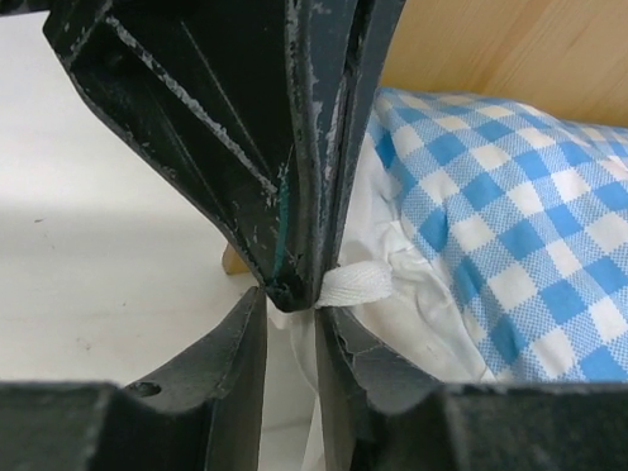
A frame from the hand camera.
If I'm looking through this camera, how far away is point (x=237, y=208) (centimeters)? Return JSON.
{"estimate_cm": 12.3}

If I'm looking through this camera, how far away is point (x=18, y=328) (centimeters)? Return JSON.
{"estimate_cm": 20.8}

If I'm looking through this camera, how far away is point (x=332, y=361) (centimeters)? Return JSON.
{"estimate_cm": 8.9}

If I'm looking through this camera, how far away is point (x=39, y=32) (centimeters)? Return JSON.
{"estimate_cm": 34.5}

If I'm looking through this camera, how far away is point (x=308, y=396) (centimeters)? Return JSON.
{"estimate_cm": 23.9}

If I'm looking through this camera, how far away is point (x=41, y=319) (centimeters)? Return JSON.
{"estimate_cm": 21.5}

